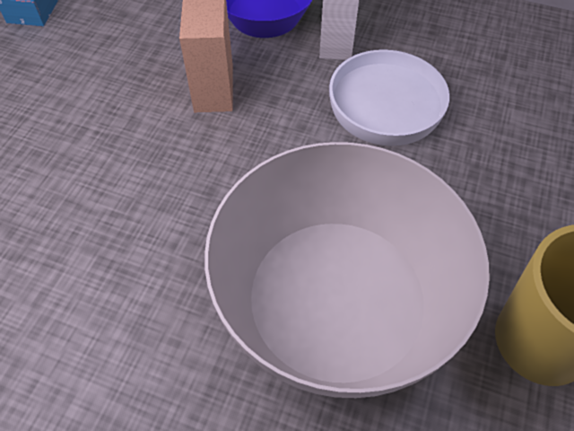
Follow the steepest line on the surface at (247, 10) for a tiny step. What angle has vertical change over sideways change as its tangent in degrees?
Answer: About 0 degrees
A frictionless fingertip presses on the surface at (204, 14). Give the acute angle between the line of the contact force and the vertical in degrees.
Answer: About 0 degrees
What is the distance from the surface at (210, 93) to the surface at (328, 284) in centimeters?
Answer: About 22.1 centimetres
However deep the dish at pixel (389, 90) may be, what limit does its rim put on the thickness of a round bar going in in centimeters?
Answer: About 11.2 centimetres
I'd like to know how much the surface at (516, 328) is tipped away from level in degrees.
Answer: About 85 degrees
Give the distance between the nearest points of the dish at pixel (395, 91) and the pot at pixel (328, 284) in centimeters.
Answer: About 7.7 centimetres
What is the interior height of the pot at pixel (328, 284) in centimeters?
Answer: About 7.5 centimetres
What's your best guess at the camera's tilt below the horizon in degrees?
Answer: About 57 degrees
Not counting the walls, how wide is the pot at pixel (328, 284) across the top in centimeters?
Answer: About 18.9 centimetres
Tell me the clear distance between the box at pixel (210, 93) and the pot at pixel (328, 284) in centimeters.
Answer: About 12.7 centimetres
